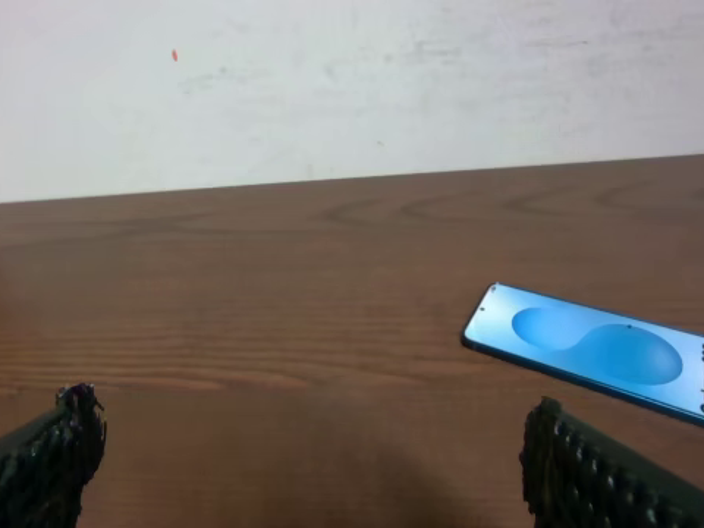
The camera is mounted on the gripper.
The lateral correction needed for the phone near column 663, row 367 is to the right.
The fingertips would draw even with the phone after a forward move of 6.4 inches.
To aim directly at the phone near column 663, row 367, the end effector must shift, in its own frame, down.
